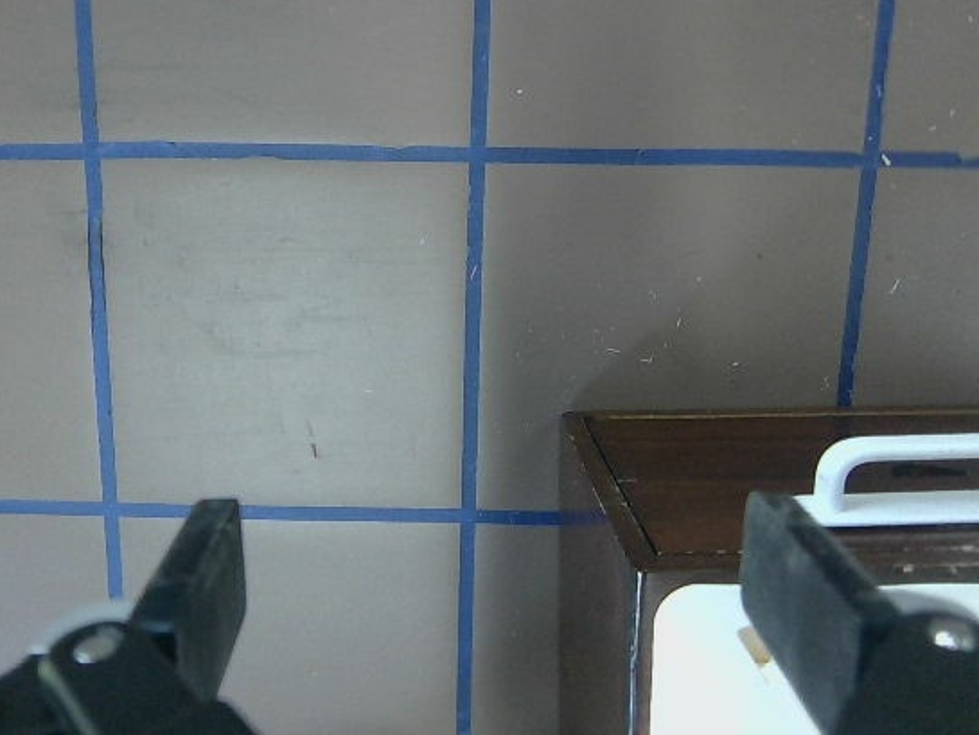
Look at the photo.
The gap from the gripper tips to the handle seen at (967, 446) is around 0.335 m.
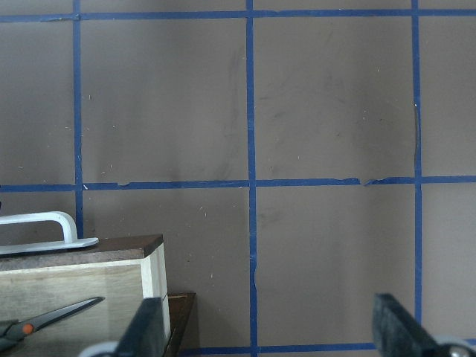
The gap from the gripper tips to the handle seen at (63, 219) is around 0.293 m.
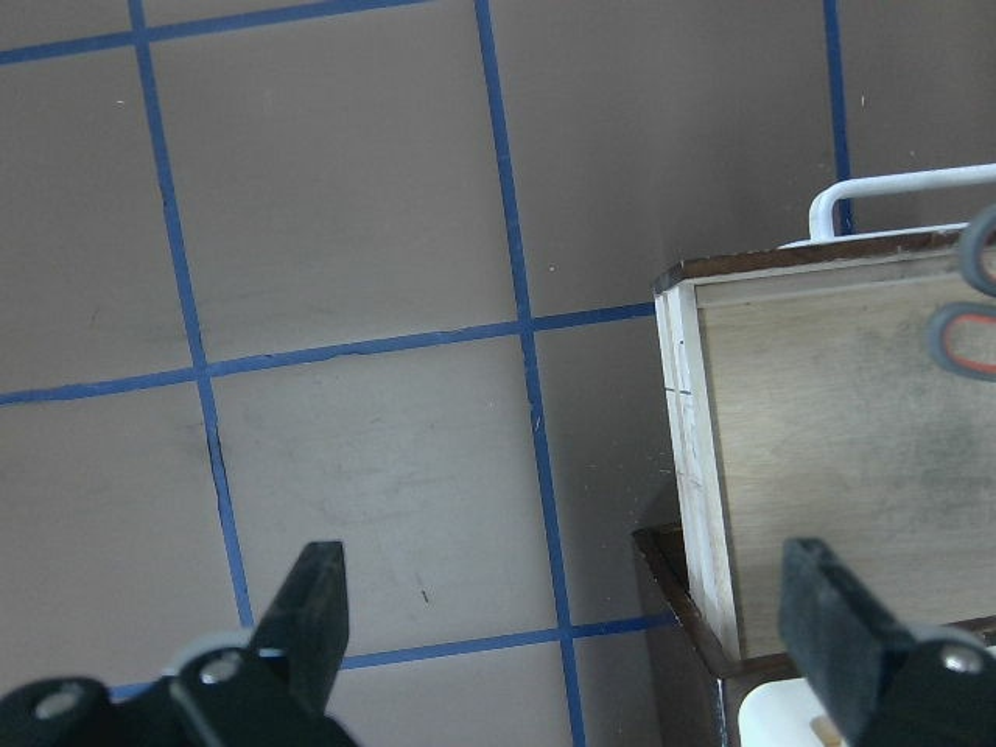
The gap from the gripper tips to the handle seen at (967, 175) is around 0.348 m.
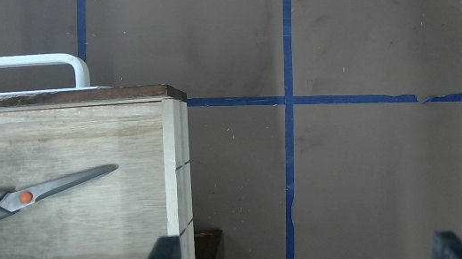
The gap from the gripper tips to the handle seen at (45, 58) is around 0.386 m.
